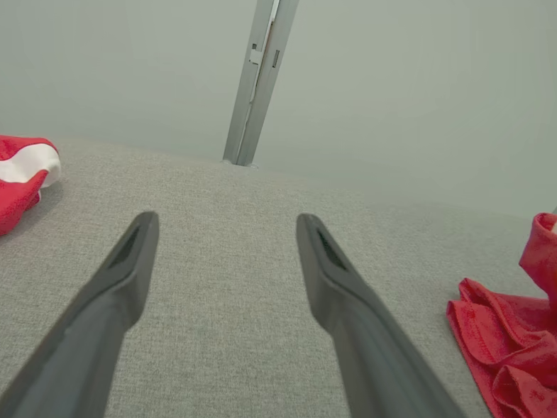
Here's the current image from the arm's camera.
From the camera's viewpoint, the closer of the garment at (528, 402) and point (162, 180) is the garment at (528, 402).
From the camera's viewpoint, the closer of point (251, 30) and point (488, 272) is point (488, 272).
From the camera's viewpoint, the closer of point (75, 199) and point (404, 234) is point (75, 199).
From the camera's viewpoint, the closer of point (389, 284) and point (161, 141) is point (389, 284).
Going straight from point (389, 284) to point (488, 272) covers fifteen centimetres.
